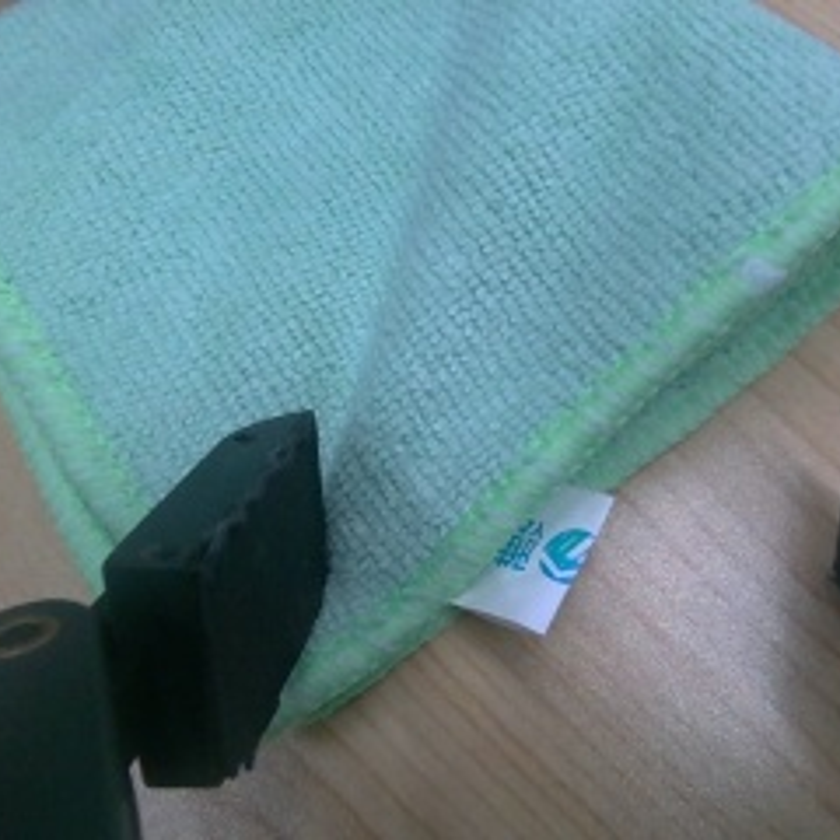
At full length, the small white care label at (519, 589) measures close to 0.8 in.
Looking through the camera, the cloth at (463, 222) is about 4.1 in away.
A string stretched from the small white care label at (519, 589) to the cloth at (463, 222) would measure 1.9 in.
